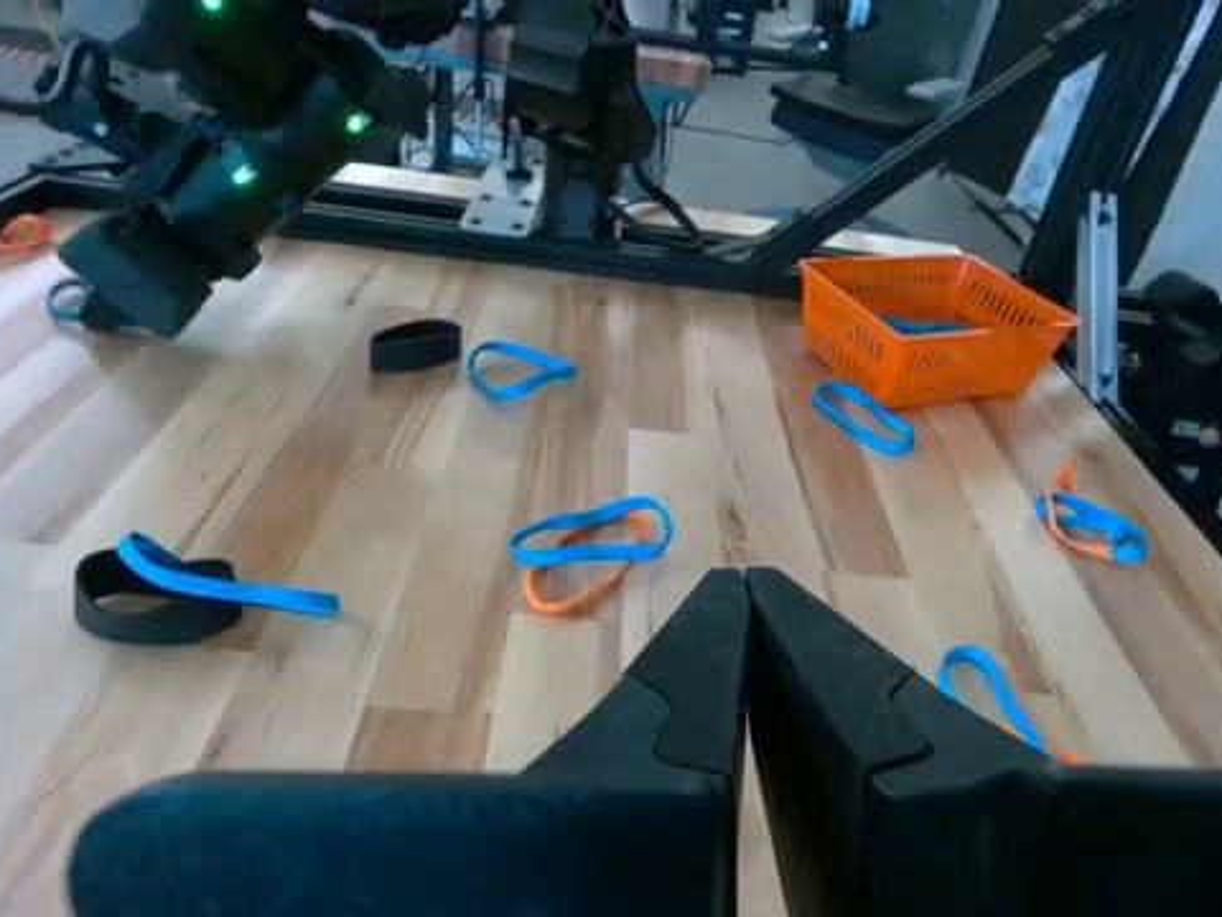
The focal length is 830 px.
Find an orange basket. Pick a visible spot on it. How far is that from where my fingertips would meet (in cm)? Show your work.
Where the fingertips would meet: pixel (751, 609), depth ≈ 11.0 cm
Orange basket: pixel (983, 360), depth ≈ 50.6 cm
Forward = object depth − fingertip depth = 50.6 − 11.0 = 39.6 cm
Right of the fingertips ≈ 18.0 cm
Down from the fingertips ≈ -8.4 cm
Total distance = √(forward² + right² + down²) = √(39.6² + 18.0² + (-8.4)²) = 44.3 cm
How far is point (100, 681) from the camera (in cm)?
27.3
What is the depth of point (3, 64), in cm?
338.0
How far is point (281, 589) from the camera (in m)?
0.295
